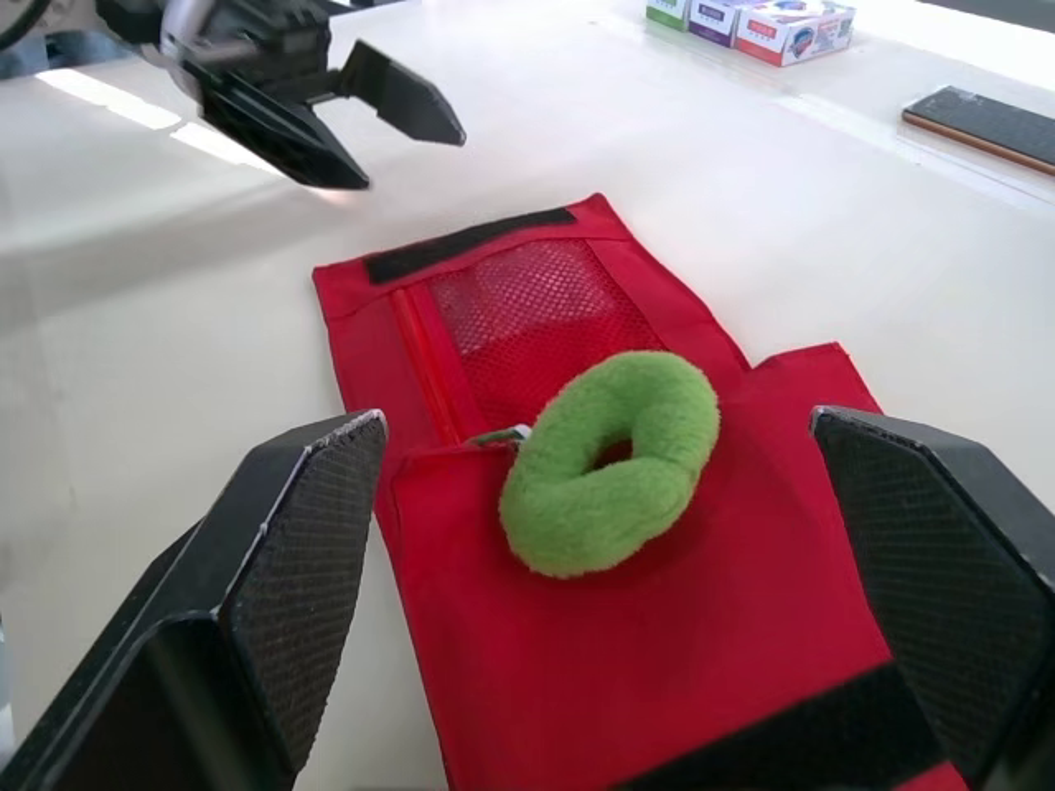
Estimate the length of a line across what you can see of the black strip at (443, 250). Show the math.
True size ~ 12.4 cm
Edges: (368, 271), (573, 215)
Apparent size = sqrt((573 - 368)**2 + (271 - 215)**2) = 213 px
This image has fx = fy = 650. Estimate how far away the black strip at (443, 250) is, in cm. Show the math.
Distance = focal length * true size / apparent size = 650 * 12.4 / 213 = 37.8 cm
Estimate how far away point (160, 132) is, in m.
0.489
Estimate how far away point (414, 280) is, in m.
0.340
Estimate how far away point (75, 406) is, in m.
0.304
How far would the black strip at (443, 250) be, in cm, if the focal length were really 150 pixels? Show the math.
Distance = focal length * true size / apparent size = 150 * 12.4 / 213 = 8.7 cm
